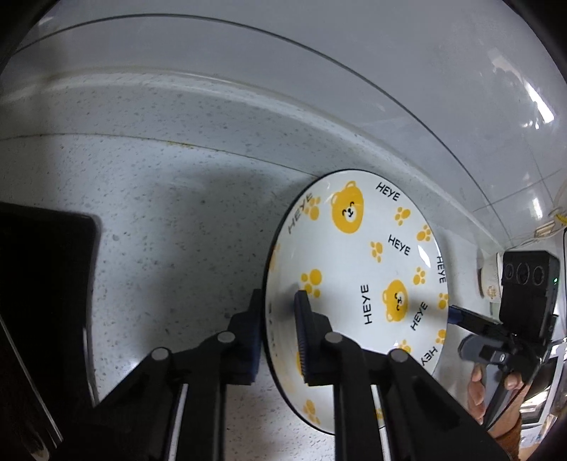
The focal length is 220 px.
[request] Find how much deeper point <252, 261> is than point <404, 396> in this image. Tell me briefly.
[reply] Around 8.9 centimetres, I think.
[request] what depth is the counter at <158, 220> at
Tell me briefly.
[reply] Roughly 11.6 centimetres from the viewpoint.
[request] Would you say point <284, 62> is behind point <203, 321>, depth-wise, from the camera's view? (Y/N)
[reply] N
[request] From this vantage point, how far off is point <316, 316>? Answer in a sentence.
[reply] It's roughly 9.5 centimetres from the lens.
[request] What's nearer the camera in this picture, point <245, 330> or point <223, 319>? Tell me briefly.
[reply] Looks like point <245, 330>.
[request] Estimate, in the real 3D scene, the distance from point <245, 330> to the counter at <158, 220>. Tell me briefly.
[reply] 8.2 centimetres
